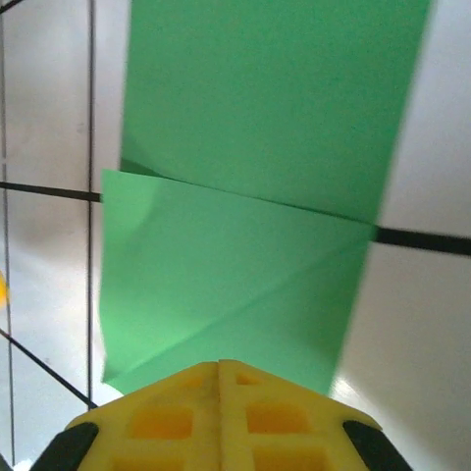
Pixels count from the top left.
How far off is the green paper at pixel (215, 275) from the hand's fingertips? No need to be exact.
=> 4 cm
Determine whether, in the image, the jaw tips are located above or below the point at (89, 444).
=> above
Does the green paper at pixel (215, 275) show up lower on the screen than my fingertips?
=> no
